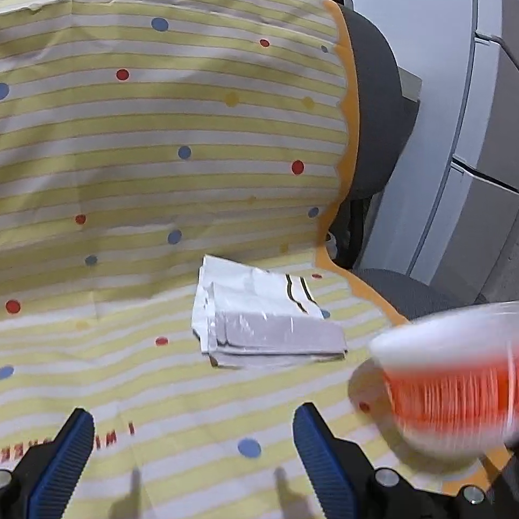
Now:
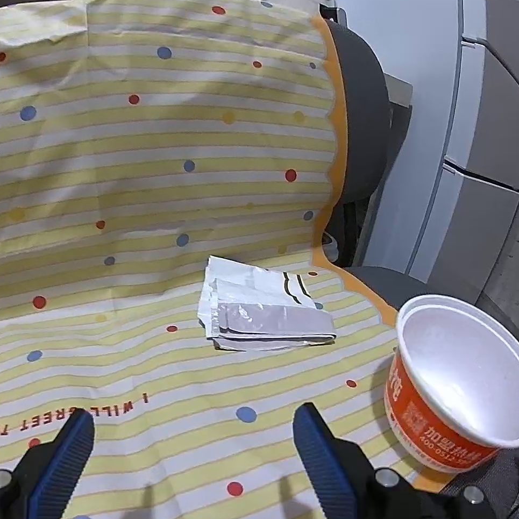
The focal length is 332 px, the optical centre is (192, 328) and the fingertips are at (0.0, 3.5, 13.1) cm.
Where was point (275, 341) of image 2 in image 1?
[280, 356]
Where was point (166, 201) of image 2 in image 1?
[158, 193]
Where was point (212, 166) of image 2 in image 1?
[211, 154]
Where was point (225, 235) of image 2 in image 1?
[223, 232]
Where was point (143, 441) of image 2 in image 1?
[129, 481]
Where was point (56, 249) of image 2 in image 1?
[30, 248]
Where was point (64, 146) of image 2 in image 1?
[40, 128]
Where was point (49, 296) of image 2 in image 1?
[24, 299]
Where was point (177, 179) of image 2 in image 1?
[170, 167]
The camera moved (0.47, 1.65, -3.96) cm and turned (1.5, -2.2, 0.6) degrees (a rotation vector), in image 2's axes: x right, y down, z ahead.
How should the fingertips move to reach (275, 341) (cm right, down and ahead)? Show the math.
Match in image 1: (280, 356)
Lens distortion: small
Without the rotation = (280, 356) rotated by (-1.5, 2.2, -0.6) degrees = (294, 364)
Shift in y = 364 - 341 = 23 px
Pixels from centre = 364 - 328 = 36 px
Depth = (focal length * move down - pixels from centre * move ahead) / shift = (332 * 1.65 - 36 * (-3.96)) / 23 = (547.8 - (-142.56)) / 23 = 690.36 / 23 = 30.0 cm
Right of the camera ~ 7.7 cm
Down from the camera ~ 1.2 cm
Offset = (right, down, depth) - fingertips = (7.7, 1.2, 30.0) - (0.0, 3.5, 13.1) = (7.7, -2.3, 16.9) cm
Is that point where the fingertips would close? no
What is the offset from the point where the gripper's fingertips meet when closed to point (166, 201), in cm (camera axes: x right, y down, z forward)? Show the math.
Match in image 1: (158, 193)
Lens distortion: small
Without the rotation = (158, 193) rotated by (-1.5, 2.2, -0.6) degrees = (170, 204)
Shift in x = 170 - 166 = 4 px, too small to triangulate
Estimated depth ~ 30.3 cm
Right of the camera ~ -2.5 cm
Down from the camera ~ -12.3 cm
Offset = (right, down, depth) - fingertips = (-2.5, -12.3, 30.3) - (0.0, 3.5, 13.1) = (-2.5, -15.8, 17.2) cm
Is that point where the fingertips would close? no
